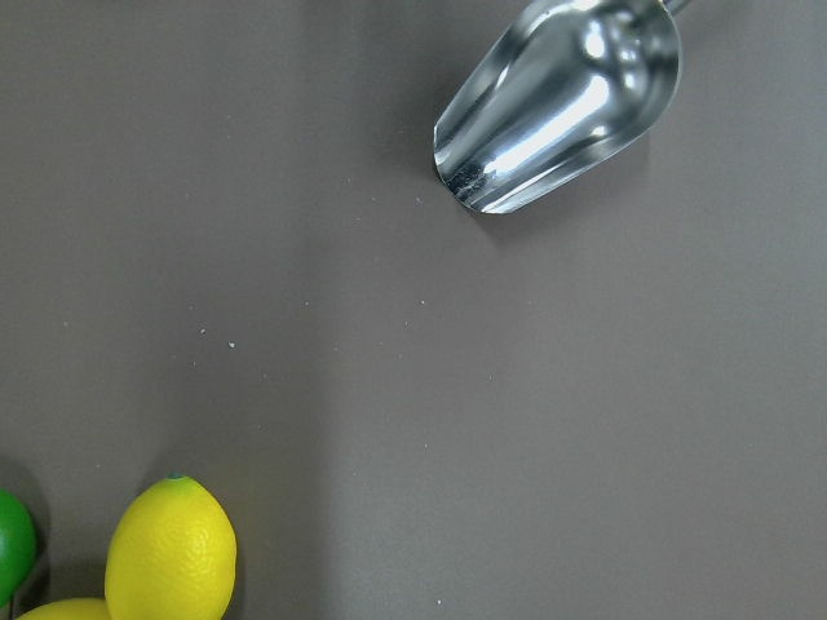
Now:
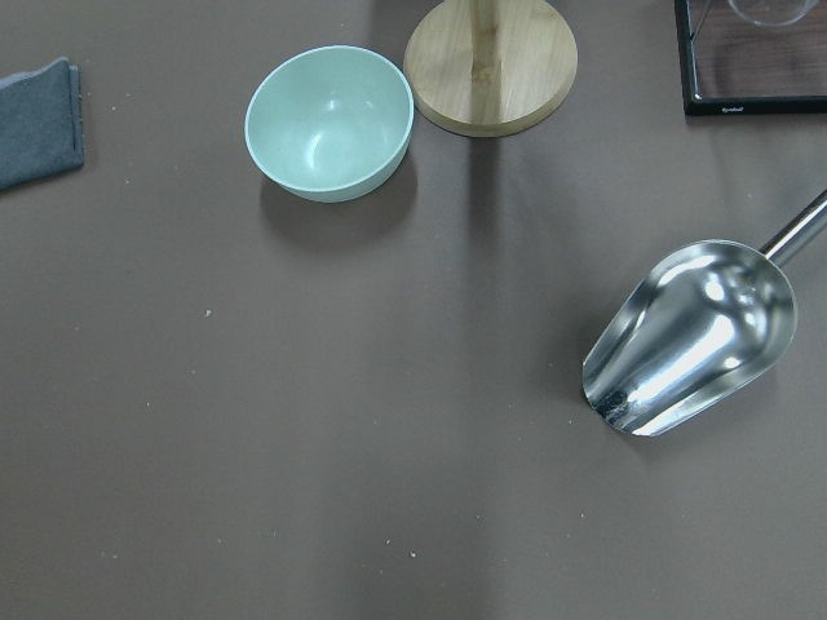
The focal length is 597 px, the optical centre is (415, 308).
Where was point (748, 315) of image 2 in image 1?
[628, 76]
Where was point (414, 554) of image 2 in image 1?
[232, 345]
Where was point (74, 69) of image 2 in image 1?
out of view
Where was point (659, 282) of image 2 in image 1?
[529, 28]
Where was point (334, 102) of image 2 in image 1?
out of view
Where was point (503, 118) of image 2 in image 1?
out of view
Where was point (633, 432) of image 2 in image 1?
[486, 209]
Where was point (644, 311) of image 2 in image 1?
[508, 67]
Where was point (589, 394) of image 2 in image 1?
[440, 166]
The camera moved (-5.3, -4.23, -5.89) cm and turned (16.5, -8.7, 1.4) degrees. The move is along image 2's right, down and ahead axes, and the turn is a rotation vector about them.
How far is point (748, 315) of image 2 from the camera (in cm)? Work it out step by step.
Match in image 1: (628, 76)
Lens distortion: small
Without the rotation = (628, 76) rotated by (-16.5, 8.7, -1.4) degrees = (714, 244)
Parallax in y = 244 - 315 = -71 px
Pixels from centre = 244 - 308 = -64 px
Depth = (focal length * move down - pixels from centre * move ahead) / parallax = (597 * (-4.23) - (-64) * (-5.89)) / (-71) = (-2525.31 - 376.96) / (-71) = -2902.27 / (-71) = 40.9 cm
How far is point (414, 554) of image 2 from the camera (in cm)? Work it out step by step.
Match in image 1: (232, 345)
Lens distortion: small
Without the rotation = (232, 345) rotated by (-16.5, 8.7, -1.4) degrees = (323, 525)
Parallax in x = 323 - 414 = -91 px
Pixels from centre = 323 - 415 = -92 px
Depth = (focal length * move right - pixels from centre * move ahead) / parallax = (597 * (-5.3) - (-92) * (-5.89)) / (-91) = (-3164.1 - 541.88) / (-91) = -3705.98 / (-91) = 40.7 cm
